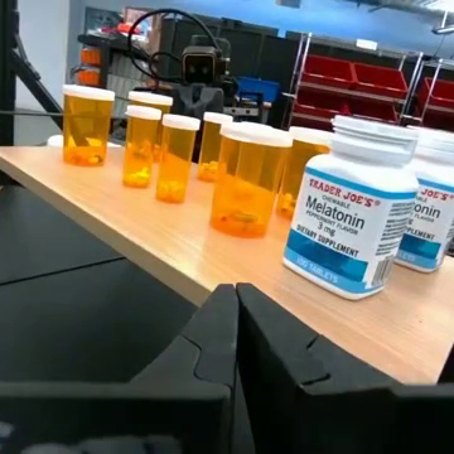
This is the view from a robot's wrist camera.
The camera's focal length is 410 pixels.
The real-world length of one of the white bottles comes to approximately 8 centimeters.
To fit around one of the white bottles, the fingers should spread 5 centimeters.
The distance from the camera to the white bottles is 19 centimeters.
